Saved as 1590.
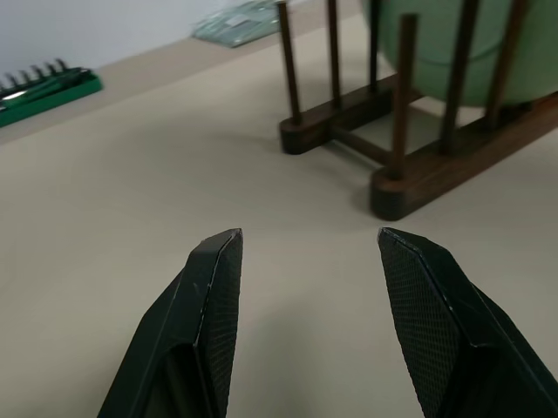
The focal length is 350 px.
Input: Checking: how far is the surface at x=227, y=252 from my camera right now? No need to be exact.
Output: 3 inches
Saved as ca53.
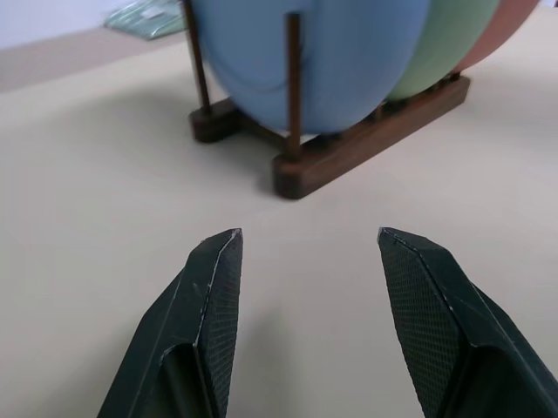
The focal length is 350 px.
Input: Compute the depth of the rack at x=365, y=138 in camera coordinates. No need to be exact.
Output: 9 inches
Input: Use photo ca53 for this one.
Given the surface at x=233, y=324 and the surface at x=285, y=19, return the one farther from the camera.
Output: The surface at x=285, y=19
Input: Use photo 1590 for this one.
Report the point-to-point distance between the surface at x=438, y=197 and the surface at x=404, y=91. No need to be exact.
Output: 3 inches
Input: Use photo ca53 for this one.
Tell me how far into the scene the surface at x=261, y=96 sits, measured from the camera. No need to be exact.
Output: 8 inches
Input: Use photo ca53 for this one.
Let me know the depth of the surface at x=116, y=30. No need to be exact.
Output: 22 inches
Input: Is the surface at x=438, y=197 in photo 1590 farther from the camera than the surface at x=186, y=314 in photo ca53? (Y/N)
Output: Y
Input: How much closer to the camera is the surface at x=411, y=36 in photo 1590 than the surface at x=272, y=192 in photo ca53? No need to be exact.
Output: 3 inches
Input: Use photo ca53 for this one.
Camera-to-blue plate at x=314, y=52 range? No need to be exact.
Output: 6 inches
